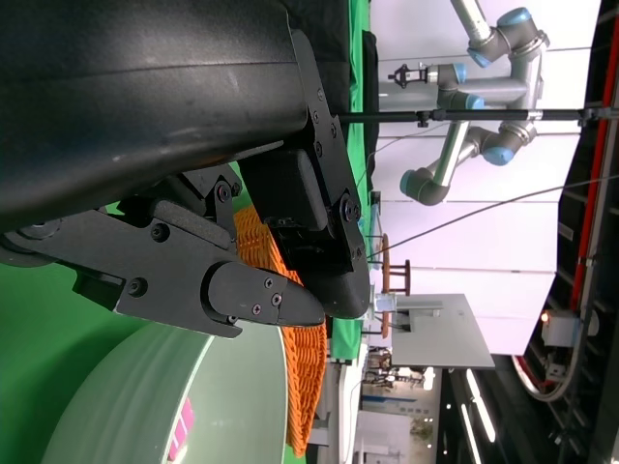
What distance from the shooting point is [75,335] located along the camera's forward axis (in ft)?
0.715

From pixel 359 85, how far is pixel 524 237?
1.653 metres

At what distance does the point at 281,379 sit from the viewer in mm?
324

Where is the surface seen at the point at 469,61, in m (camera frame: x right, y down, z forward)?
(0.782, -0.875, 1.907)

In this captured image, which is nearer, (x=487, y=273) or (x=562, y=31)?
(x=562, y=31)

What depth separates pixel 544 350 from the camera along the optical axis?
5.126m

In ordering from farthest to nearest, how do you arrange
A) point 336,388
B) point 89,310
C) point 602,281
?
point 602,281 > point 336,388 > point 89,310

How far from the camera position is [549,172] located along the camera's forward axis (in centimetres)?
199.1

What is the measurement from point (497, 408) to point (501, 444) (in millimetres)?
496

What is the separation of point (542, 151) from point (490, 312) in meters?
1.009

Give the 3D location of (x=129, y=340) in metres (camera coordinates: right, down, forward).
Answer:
(-0.105, 0.061, 0.210)

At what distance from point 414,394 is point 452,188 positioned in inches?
199.28

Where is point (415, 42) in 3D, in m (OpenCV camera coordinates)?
(0.512, -0.985, 1.932)

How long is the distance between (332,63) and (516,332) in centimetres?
221.4

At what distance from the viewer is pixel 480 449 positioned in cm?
575.8

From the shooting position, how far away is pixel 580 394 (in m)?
4.246

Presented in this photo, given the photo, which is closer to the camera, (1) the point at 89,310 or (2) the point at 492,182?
(1) the point at 89,310

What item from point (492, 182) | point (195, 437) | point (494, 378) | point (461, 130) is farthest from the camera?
point (494, 378)

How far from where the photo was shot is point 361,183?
1.107 m

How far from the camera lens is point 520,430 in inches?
200.91

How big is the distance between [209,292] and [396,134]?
6.807 feet

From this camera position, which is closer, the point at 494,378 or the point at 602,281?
the point at 602,281

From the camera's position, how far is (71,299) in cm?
21.4
